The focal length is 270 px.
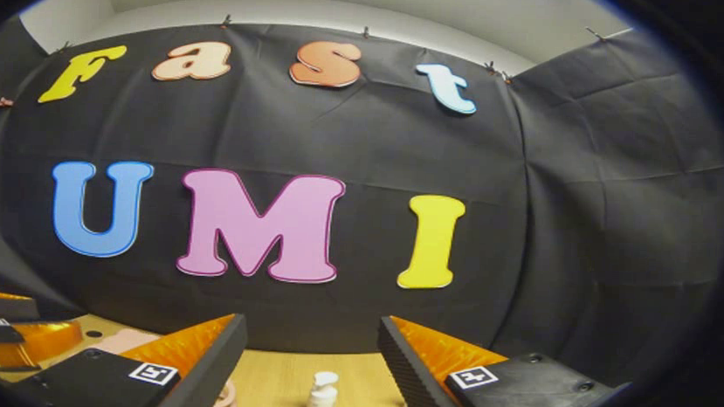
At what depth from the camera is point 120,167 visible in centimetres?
42.7

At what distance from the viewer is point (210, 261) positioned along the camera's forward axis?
49.2cm

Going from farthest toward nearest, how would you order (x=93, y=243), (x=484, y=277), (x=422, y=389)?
(x=484, y=277)
(x=93, y=243)
(x=422, y=389)

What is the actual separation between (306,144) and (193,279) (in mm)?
436

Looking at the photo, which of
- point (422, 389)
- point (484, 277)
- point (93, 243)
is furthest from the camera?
point (484, 277)

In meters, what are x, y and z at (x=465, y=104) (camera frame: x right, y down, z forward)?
(0.339, -0.356, 0.720)

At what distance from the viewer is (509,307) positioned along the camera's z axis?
746mm

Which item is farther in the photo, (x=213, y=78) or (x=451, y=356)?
(x=213, y=78)

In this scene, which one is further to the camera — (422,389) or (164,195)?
(164,195)

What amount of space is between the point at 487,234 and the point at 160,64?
1102 millimetres

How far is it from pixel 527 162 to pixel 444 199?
0.437 metres

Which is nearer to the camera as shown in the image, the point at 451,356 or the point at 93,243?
the point at 451,356

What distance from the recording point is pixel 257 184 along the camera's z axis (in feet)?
1.750

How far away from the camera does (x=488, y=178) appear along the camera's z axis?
0.716m

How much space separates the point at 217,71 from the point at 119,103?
0.305 meters

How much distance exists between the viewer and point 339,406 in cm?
39.8

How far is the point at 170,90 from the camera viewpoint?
479mm

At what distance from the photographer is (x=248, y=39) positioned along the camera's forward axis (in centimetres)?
56.8

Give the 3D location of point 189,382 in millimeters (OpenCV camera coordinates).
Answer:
(-54, 67, 52)

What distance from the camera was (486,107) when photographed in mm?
744

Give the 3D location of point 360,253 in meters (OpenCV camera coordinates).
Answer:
(-0.002, 0.127, 0.590)

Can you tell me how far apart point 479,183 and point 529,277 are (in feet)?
1.341

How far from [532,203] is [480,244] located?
29.0 cm
